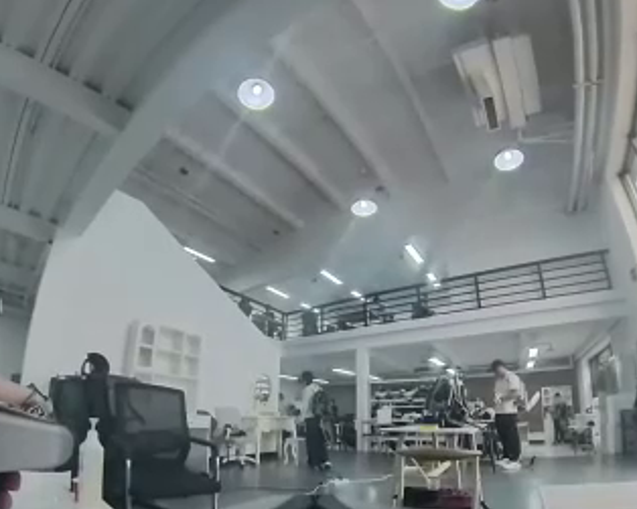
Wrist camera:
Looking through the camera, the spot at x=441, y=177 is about 7.03 metres away.
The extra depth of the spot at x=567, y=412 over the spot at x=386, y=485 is 2.13 metres.
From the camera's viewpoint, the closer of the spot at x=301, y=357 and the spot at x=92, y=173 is the spot at x=92, y=173.
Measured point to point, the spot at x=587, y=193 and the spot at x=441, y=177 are 3.11 metres apart.
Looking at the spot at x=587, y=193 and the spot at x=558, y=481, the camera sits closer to the spot at x=558, y=481.
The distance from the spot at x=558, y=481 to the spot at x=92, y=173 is 5.31 metres.
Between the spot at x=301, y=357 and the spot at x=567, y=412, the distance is 6.41 metres.
